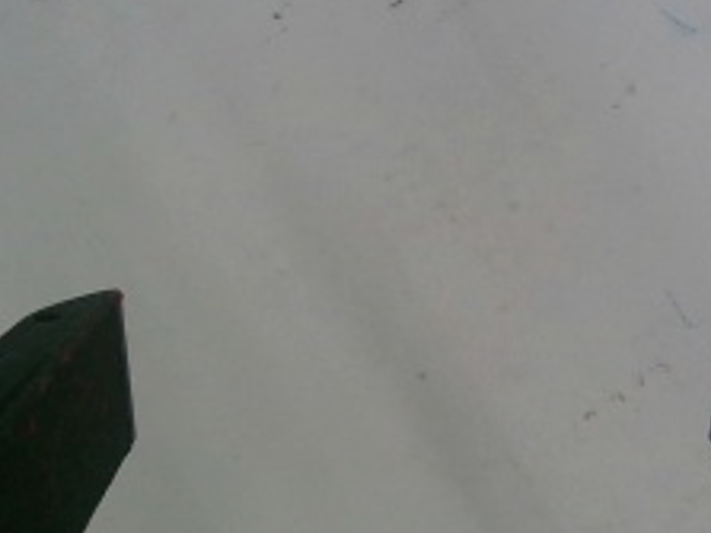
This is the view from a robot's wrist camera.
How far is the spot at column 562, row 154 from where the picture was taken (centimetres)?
23.8cm
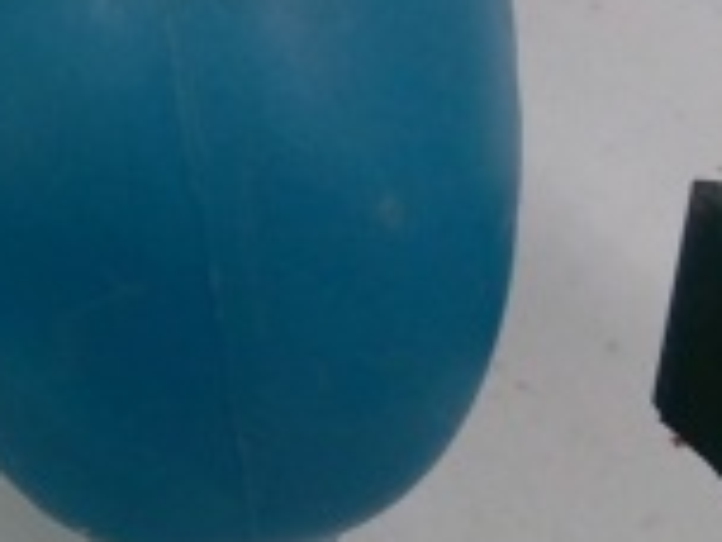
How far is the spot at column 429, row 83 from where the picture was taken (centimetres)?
6.8cm
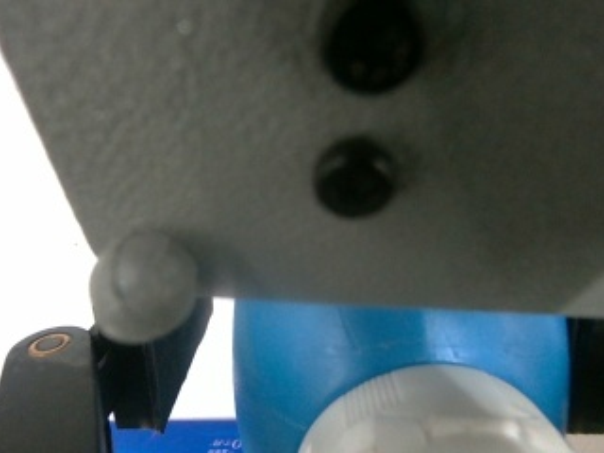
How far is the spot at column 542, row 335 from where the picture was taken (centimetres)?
7.0cm
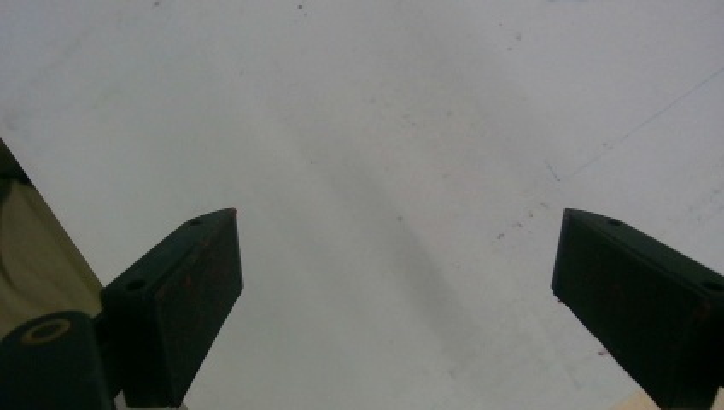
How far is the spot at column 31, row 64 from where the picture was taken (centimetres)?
21.6cm
